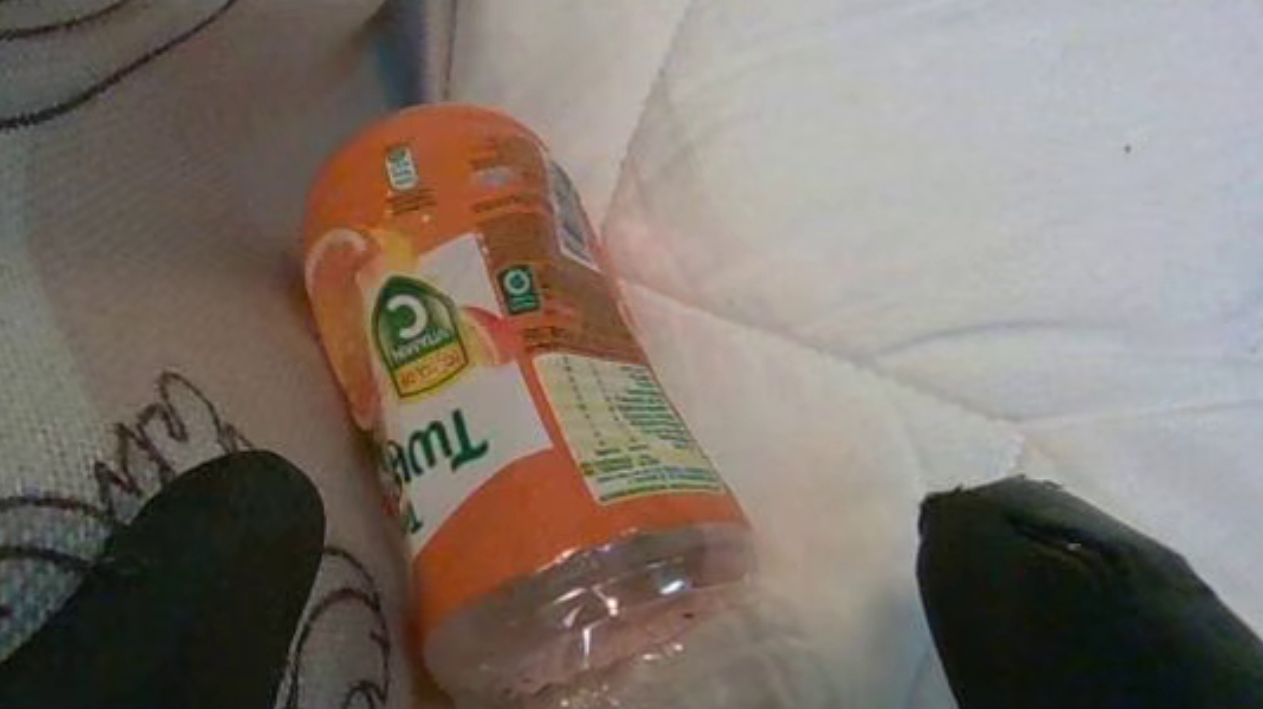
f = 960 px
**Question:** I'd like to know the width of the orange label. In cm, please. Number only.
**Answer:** 4.3

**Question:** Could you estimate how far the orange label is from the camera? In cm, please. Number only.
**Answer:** 12.8

